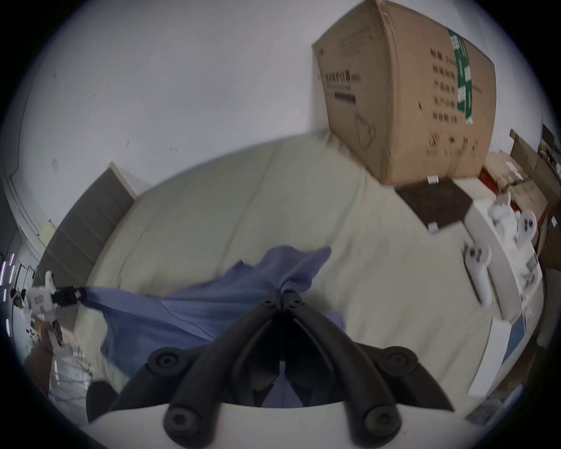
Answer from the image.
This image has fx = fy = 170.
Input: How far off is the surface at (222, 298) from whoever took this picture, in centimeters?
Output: 26.2
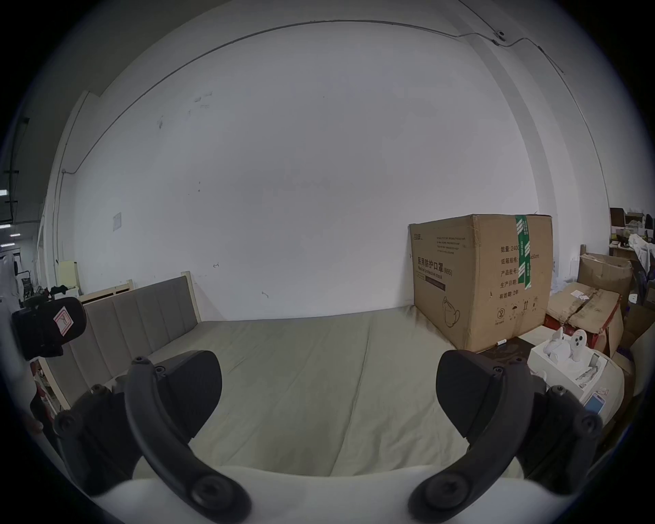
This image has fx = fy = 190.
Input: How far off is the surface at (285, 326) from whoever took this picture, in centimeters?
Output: 106.3
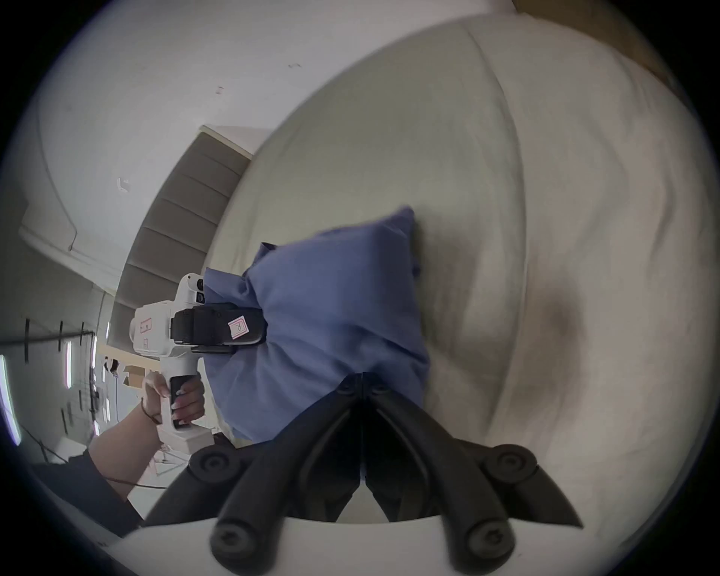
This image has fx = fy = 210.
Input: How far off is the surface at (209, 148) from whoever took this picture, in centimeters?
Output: 78.0
